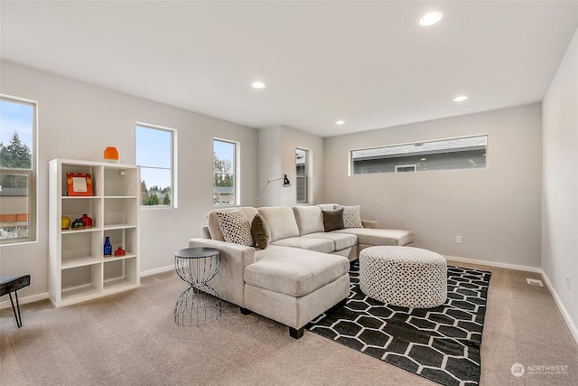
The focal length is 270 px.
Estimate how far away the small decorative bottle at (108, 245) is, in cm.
318.9
